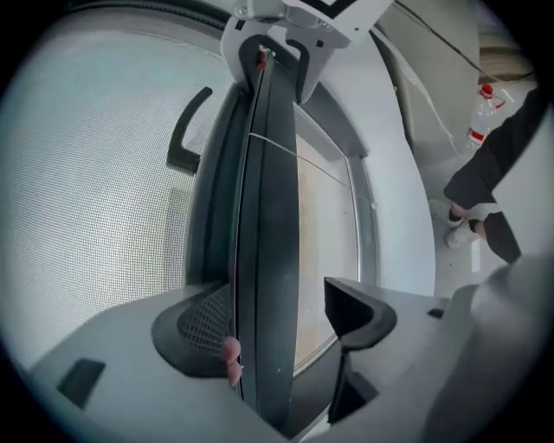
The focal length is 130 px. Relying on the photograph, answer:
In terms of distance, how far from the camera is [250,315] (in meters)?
0.103

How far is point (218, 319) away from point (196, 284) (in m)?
0.025

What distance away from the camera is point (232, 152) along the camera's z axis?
0.103 metres

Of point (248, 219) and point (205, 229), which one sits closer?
point (205, 229)

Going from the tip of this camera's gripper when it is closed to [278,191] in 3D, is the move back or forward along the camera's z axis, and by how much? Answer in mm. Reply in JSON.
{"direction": "forward", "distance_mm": 43}

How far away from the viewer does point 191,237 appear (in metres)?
0.076

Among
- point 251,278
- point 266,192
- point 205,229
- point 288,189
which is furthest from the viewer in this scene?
point 288,189

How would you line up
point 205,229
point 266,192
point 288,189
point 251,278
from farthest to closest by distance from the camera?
1. point 288,189
2. point 266,192
3. point 251,278
4. point 205,229

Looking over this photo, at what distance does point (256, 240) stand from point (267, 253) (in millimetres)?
19

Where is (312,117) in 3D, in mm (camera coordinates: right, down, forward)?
(146, -429, 454)

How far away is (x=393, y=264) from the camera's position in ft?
1.590

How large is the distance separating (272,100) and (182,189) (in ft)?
0.554

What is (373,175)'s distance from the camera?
62.2cm

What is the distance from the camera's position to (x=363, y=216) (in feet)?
1.945

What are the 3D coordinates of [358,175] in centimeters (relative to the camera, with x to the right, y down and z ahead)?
(46.0, -25.1, 64.4)

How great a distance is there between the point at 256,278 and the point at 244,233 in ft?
0.145

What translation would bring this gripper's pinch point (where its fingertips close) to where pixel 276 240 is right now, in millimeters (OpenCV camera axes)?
(-8, -30, 31)

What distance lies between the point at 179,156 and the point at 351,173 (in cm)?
79.9

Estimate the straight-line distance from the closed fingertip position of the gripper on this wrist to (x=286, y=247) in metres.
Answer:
0.046

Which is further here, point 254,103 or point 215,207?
point 254,103

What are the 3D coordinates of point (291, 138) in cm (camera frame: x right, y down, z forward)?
(2.1, -12.0, 17.5)

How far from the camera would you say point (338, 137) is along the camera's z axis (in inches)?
21.60

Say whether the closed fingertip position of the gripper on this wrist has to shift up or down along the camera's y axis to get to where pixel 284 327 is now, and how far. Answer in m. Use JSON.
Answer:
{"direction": "down", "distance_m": 0.075}

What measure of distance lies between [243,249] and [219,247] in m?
0.025

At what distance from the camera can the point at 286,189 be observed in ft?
0.536

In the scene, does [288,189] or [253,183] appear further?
[288,189]

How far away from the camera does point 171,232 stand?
0.419 ft
